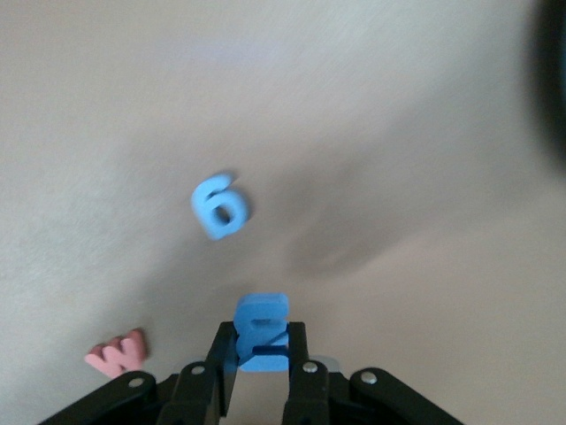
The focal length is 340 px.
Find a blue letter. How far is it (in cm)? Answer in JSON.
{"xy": [218, 207], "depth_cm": 19.0}
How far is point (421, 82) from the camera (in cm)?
17.3
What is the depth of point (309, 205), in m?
0.193
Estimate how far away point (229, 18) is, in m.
0.163
